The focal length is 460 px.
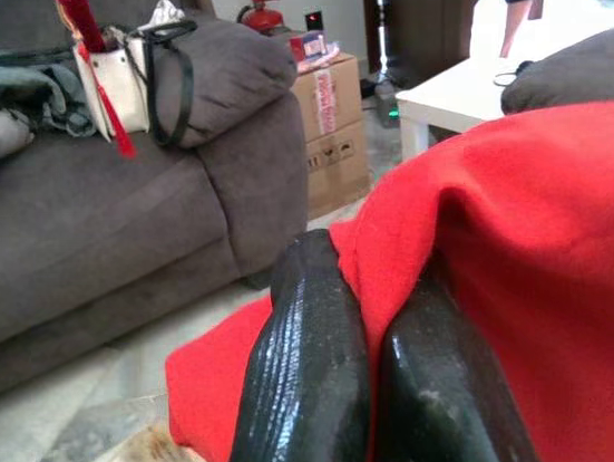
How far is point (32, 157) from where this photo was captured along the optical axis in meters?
0.829

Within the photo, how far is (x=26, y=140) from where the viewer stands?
861 millimetres

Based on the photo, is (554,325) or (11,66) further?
(11,66)

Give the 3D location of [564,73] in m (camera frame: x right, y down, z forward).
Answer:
(0.305, -0.187, 0.512)

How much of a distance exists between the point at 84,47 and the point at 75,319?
49.6 cm

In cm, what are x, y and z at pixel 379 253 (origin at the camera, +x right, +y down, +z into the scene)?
(1.1, 0.3, 6.5)

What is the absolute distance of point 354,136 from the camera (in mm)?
1192

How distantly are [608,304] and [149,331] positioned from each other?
1.073 m

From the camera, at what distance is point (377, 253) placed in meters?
0.065

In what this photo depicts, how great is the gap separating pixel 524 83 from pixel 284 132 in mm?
461

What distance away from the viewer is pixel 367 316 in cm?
6.2

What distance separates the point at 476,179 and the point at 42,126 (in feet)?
3.362

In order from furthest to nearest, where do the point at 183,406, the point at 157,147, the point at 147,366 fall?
1. the point at 147,366
2. the point at 157,147
3. the point at 183,406

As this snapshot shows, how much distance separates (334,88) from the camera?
1100 mm

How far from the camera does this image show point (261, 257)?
3.292ft

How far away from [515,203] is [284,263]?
0.038 m

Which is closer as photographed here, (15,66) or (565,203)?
(565,203)

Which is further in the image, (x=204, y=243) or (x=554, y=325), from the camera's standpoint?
(x=204, y=243)

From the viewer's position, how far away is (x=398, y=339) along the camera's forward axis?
58 millimetres

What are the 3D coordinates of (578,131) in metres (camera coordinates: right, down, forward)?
(0.044, -0.016, 0.070)

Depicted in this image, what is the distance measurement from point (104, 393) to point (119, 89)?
60.3 cm

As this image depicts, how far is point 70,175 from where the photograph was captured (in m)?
0.794

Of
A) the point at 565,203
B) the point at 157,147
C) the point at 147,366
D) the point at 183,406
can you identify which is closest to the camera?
the point at 565,203
